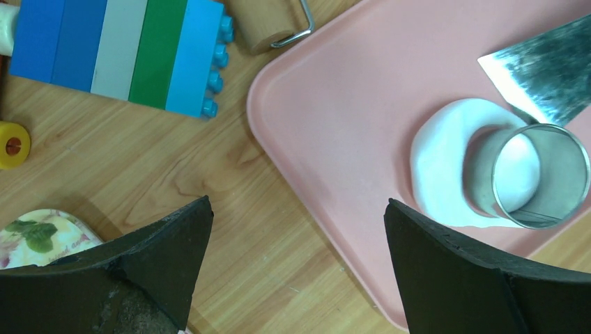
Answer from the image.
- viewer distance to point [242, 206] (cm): 20.5
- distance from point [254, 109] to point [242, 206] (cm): 6.5
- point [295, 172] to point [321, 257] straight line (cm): 6.4
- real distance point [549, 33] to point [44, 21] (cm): 32.1
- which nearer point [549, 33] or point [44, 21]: point [44, 21]
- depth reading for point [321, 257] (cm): 21.6
